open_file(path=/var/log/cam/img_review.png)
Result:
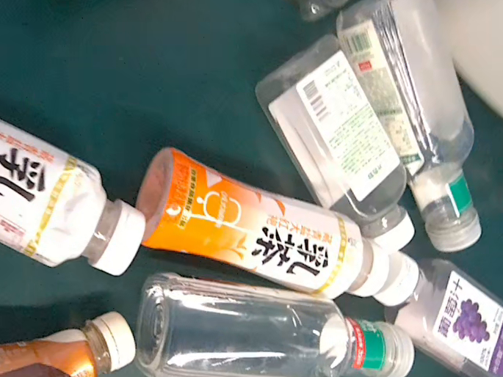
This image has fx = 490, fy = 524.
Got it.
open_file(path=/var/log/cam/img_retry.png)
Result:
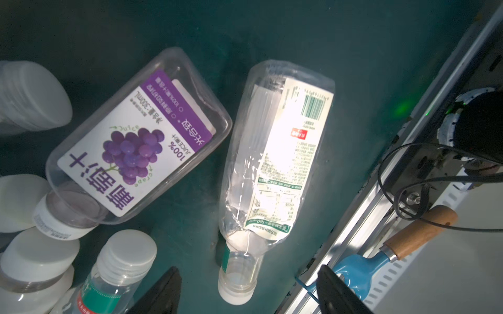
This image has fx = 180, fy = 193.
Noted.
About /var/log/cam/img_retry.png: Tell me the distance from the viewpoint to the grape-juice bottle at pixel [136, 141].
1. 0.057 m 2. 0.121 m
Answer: 2
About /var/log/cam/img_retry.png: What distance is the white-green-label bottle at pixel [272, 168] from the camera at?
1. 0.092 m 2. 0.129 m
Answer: 2
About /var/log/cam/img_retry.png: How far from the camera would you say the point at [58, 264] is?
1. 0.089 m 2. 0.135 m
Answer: 2
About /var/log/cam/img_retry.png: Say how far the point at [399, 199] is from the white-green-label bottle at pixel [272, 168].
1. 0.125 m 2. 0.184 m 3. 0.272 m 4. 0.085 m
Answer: 2
